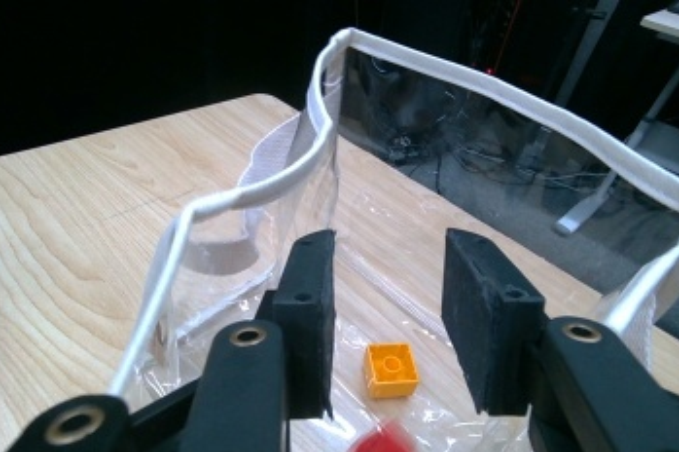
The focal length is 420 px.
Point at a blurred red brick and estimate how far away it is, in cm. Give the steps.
Position in the image: (378, 449)
Edge pixels: (355, 444), (413, 444)
Span in the image = 413 − 355 = 58 px
Real span ≈ 3.8 cm
Depth = focal length × real span / span in the image = 420 × 3.8 / 58 = 27.5 cm
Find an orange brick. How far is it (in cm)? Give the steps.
Position in the image: (392, 373)
Edge pixels: (392, 343), (392, 398)
Span in the image = 398 − 343 = 55 px
Real span ≈ 3.7 cm
Depth = focal length × real span / span in the image = 420 × 3.7 / 55 = 28.3 cm
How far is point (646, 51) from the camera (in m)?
1.584
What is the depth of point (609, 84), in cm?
173.0
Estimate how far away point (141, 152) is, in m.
0.473
